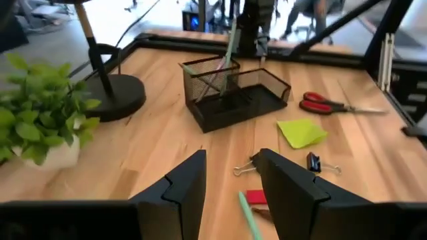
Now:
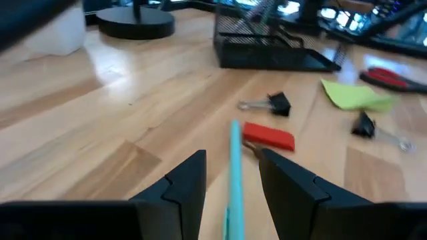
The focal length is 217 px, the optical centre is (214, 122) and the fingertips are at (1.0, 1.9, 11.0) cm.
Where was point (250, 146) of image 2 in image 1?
[258, 211]
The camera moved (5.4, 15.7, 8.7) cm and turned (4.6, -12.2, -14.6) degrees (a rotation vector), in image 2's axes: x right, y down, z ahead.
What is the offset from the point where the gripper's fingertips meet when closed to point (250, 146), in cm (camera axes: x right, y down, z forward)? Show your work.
In image 1: (258, 211)
Lens distortion: small
With the camera's turn undone = (258, 211) rotated by (-4.6, 12.2, 14.6) degrees = (282, 253)
Parallax in y = 253 − 146 = 107 px
Pixels from centre = 253 − 122 = 131 px
Depth = (focal length × move down − pixels from centre × move ahead) / parallax = (217 × 15.7 − 131 × 8.7) / 107 = (3406.9 − 1139.7) / 107 = 2267.2 / 107 = 21.2 cm
Right of the camera = (x − centre x) × depth / focal length = (250 − 214) × 21.2 / 217 = 3.5 cm
Down from the camera = (y − centre y) × depth / focal length = (146 − 122) × 21.2 / 217 = 2.3 cm
Offset = (right, down, depth) − fingertips = (3.5, 2.3, 21.2) − (1.0, 1.9, 11.0) = (2.5, 0.4, 10.2) cm
Between the fingers? no
